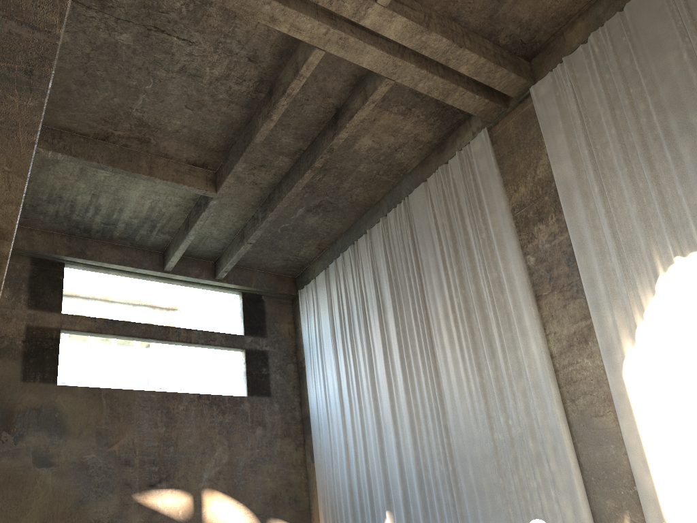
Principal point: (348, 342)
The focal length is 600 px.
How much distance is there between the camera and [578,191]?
9.68 meters

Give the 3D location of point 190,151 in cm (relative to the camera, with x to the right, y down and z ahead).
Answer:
(-325, -394, 1234)

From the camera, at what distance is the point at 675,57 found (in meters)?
8.56

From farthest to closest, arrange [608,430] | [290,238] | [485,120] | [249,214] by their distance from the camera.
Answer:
1. [290,238]
2. [249,214]
3. [485,120]
4. [608,430]

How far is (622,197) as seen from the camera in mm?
9065

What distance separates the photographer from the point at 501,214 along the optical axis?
11073 millimetres

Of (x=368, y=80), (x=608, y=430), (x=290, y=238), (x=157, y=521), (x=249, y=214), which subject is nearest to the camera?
(x=608, y=430)

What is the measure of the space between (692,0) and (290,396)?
1240 centimetres

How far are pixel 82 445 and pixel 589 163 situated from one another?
11759mm

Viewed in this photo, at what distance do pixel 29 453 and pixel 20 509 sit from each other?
116 centimetres

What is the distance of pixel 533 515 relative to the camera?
982 centimetres

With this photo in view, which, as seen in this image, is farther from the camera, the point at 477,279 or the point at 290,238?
the point at 290,238

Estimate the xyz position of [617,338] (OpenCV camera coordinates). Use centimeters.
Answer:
(396, -6, 882)

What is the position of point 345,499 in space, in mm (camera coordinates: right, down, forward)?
(-73, 3760, 14327)

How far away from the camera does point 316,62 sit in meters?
9.88

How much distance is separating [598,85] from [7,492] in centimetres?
1345

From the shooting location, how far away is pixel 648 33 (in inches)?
352

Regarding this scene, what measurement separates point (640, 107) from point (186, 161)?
8617 millimetres

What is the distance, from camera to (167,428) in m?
14.6

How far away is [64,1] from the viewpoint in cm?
307

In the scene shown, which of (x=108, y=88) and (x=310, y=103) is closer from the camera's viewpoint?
(x=108, y=88)

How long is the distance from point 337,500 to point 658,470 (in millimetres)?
8083

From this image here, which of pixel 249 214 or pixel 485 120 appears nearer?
pixel 485 120
